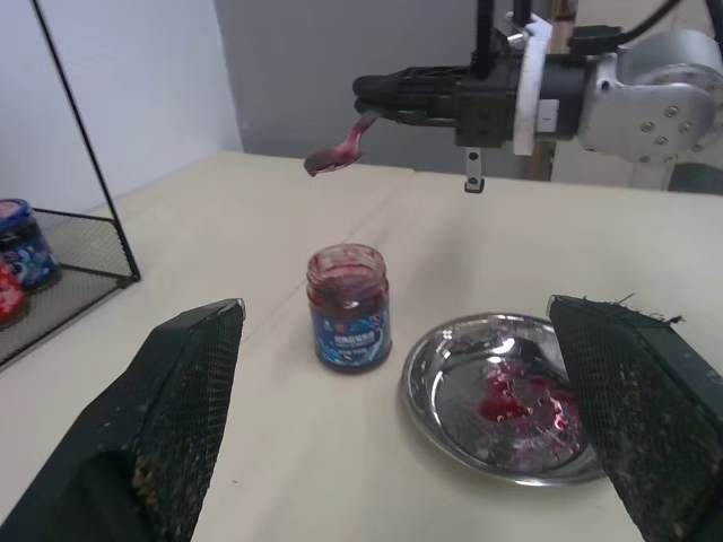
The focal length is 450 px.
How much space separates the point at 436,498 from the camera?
0.238m

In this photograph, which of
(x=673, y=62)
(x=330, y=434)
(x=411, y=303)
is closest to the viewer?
(x=673, y=62)

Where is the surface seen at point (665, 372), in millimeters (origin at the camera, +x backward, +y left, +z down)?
(-64, -44, 14)

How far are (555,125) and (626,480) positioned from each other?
0.222 m

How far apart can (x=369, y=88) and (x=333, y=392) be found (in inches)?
7.98

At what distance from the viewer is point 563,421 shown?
0.881 feet

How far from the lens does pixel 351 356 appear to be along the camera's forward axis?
0.313 metres

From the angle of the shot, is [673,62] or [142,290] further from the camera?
[142,290]

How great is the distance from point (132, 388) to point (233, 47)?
36.84 inches

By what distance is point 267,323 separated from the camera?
38.2 cm

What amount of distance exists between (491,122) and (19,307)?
430 millimetres

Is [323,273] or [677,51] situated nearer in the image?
[677,51]

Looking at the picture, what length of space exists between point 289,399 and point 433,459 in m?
0.106

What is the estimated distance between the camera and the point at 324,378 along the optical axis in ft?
1.056

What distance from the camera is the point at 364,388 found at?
1.018 feet

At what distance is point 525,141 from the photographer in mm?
256

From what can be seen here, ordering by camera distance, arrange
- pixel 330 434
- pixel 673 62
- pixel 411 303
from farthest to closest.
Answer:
pixel 411 303 → pixel 330 434 → pixel 673 62

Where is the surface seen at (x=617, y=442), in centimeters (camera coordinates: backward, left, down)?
(-7.5, -4.4, 2.9)

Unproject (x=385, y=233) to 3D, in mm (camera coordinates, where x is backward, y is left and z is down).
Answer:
(-515, -29, -48)

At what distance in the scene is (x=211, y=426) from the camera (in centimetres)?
7.9

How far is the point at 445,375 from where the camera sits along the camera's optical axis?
1.003 feet

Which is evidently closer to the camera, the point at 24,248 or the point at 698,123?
the point at 698,123

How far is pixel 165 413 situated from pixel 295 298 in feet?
1.143
